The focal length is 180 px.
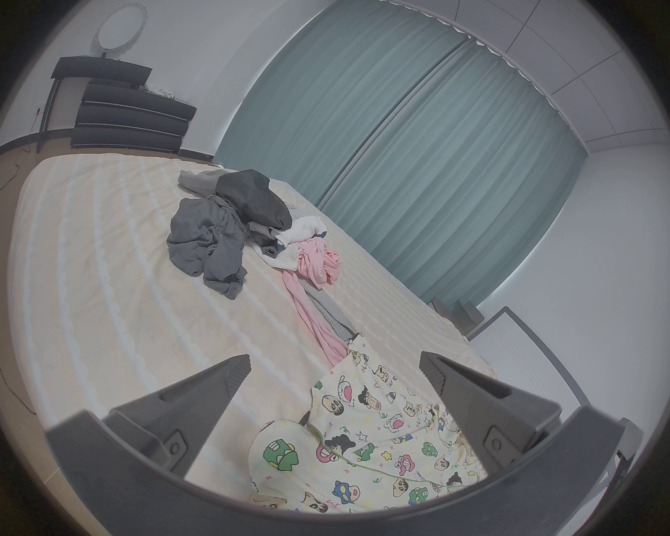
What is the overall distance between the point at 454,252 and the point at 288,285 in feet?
4.83

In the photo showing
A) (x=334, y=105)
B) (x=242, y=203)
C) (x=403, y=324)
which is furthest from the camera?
(x=334, y=105)

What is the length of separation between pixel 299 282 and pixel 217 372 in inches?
16.44

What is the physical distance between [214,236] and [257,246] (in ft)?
0.54

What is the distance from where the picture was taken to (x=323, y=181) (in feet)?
4.93

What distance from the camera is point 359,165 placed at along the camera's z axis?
1382mm

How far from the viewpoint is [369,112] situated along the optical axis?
1.22 metres

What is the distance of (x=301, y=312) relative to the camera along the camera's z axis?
40.1 centimetres

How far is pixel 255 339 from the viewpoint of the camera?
285mm

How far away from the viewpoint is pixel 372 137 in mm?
1281

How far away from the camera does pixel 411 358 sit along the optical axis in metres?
0.56

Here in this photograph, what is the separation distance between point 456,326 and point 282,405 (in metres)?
1.70

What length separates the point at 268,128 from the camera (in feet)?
4.86

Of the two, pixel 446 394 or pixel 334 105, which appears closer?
pixel 446 394

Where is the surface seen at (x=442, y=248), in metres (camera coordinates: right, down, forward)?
(0.910, -0.163, 1.379)

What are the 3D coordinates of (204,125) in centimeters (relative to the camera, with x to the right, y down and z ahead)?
(-141.2, -154.7, 137.4)

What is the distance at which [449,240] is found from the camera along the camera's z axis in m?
1.34

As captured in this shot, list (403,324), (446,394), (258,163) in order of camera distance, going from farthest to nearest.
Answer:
(258,163), (403,324), (446,394)

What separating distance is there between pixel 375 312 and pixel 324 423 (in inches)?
18.42

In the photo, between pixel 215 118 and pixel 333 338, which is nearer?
pixel 333 338

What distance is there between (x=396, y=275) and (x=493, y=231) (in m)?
0.96

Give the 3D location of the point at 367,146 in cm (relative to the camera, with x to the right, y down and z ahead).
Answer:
(27.1, -100.8, 131.4)

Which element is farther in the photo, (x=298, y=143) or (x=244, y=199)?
(x=298, y=143)
